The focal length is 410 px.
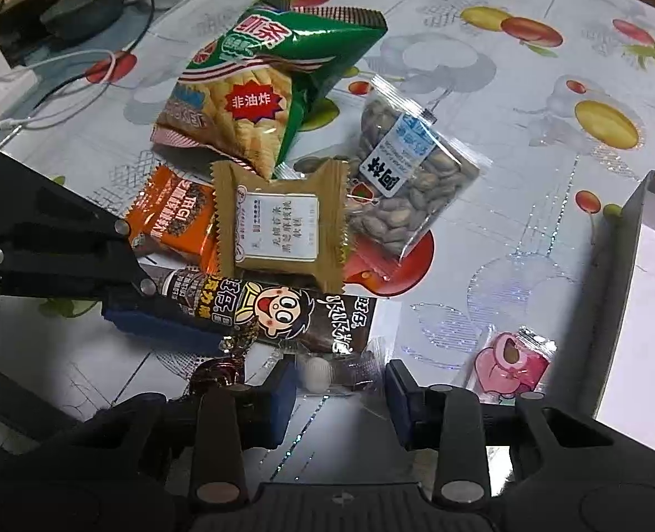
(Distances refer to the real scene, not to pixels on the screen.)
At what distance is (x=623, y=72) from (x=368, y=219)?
29.6 cm

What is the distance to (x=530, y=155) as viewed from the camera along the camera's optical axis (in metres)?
0.228

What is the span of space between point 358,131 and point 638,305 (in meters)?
0.193

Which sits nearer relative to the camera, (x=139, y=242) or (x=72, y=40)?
(x=139, y=242)

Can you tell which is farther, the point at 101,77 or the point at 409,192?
the point at 101,77

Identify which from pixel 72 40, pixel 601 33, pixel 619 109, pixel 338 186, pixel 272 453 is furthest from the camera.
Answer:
pixel 72 40

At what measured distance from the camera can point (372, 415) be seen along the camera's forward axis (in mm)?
164

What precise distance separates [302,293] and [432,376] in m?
0.067

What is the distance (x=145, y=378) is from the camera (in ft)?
0.601

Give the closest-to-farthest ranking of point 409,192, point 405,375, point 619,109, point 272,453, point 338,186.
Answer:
point 405,375, point 272,453, point 338,186, point 409,192, point 619,109

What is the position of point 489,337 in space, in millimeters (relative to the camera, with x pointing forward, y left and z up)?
(175, -73, -32)

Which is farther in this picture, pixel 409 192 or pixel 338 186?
pixel 409 192

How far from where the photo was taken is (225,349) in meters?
0.174

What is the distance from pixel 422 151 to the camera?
0.210m

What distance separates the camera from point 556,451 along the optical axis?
0.060m

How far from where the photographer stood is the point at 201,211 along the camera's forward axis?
20.5 cm

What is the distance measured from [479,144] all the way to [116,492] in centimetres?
25.0

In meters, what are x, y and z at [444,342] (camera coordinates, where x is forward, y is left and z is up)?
(0.176, -0.052, -0.034)

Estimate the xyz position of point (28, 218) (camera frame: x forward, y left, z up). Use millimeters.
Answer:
(121, 109, 17)

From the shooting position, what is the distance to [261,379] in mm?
177

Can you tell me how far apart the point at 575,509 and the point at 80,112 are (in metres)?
0.429

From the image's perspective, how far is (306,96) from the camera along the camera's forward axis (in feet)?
0.752
